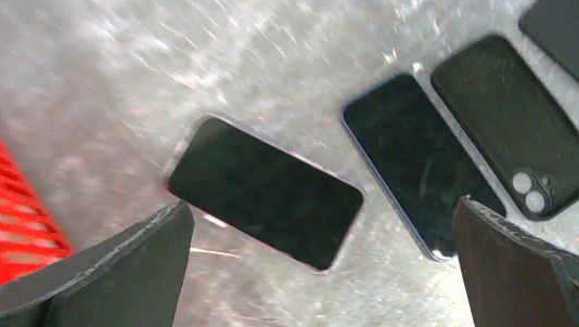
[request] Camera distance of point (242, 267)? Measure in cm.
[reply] 36.3 cm
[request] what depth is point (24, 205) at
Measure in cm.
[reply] 34.3 cm
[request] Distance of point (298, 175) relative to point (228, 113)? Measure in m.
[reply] 0.079 m
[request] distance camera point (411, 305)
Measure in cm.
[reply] 34.9 cm
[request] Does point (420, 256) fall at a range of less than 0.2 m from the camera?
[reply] No
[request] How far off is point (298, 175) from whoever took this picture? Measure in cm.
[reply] 36.8 cm
